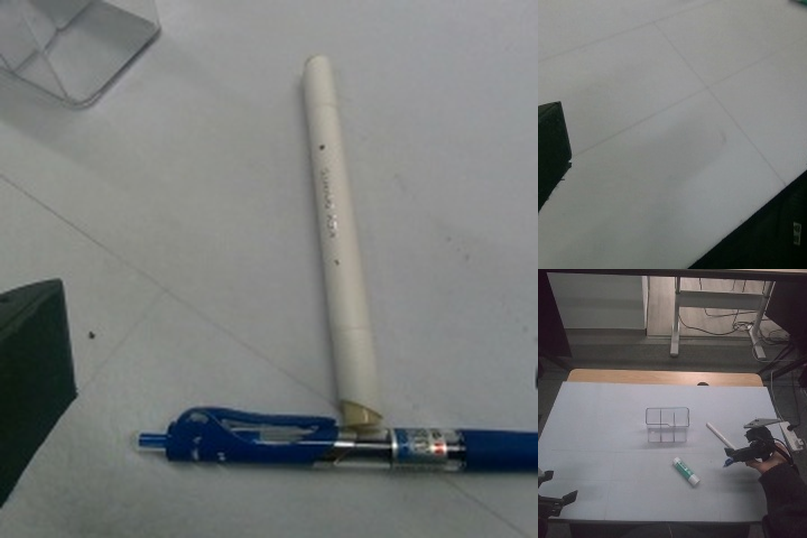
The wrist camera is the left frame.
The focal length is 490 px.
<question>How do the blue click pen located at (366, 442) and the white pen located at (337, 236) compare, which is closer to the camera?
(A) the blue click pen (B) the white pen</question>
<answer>(A)</answer>
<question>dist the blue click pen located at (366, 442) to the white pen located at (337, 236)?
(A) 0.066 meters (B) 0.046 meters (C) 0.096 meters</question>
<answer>(A)</answer>
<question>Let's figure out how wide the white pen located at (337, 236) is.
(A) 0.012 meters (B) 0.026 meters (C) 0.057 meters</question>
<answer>(A)</answer>
